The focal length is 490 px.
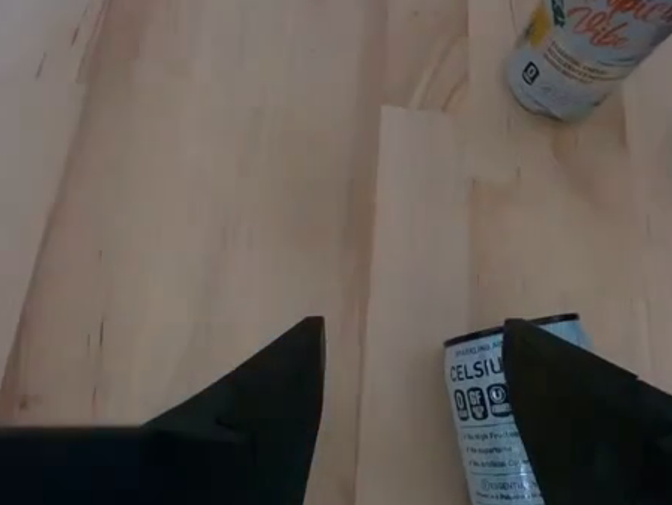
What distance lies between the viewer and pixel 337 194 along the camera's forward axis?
0.232 m

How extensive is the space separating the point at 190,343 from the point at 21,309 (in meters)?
0.068

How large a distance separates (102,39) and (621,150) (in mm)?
274

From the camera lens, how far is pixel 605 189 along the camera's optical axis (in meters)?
0.245

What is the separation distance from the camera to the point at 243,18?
257mm

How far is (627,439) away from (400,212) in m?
0.177

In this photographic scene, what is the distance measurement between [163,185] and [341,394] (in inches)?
4.81

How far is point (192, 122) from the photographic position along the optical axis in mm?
237

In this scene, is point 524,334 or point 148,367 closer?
point 524,334

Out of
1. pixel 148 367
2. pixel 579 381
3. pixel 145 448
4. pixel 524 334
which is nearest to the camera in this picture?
pixel 145 448

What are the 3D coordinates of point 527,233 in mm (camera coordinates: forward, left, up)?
(234, -96, 10)

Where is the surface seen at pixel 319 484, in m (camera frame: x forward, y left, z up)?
(0.193, 0.006, -0.093)

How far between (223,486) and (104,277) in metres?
0.184

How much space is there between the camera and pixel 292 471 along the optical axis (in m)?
0.075

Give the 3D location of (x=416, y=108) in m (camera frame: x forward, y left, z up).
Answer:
(0.250, -0.042, 0.075)

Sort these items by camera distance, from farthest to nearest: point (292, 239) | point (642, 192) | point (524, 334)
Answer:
point (642, 192)
point (292, 239)
point (524, 334)

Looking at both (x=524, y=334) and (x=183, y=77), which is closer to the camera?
(x=524, y=334)

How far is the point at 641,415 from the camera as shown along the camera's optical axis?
0.060m

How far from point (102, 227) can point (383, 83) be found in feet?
0.496

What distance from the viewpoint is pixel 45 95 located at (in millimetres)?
235

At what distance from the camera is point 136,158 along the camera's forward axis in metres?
0.229

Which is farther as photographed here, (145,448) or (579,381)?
(579,381)

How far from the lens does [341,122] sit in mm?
243
